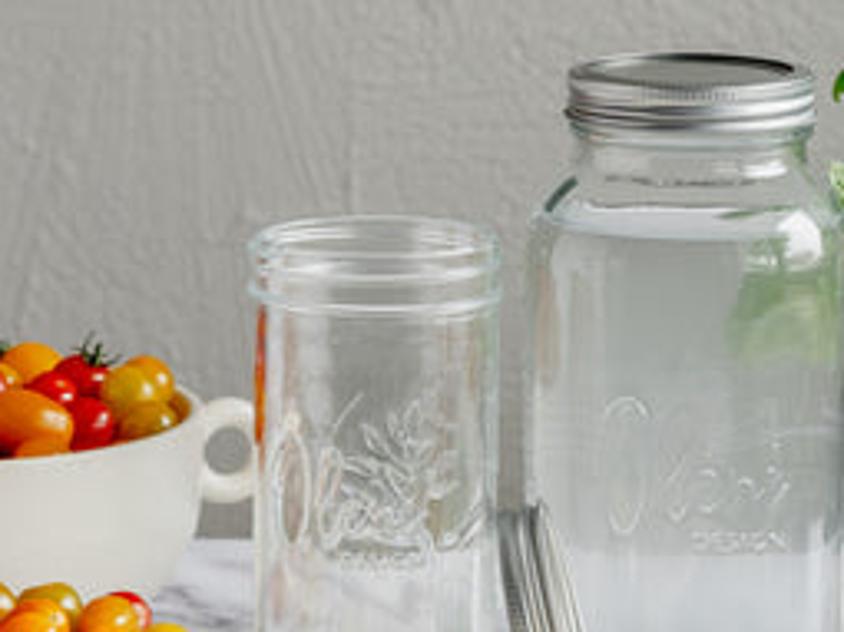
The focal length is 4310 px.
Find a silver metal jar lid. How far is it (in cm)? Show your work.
Position in the image: (690, 97)
Edges: (570, 94), (815, 97)
Apparent size = sqrt((815 - 570)^2 + (97 - 94)^2) = 245 px
True size: about 8.8 cm
Distance = focal length * true size / apparent size = 4310 * 8.8 / 245 = 154.8 cm
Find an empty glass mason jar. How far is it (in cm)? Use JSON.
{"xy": [372, 488], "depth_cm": 153.8}
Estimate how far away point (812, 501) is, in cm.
158.1
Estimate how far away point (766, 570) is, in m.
1.586
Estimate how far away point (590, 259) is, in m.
1.584
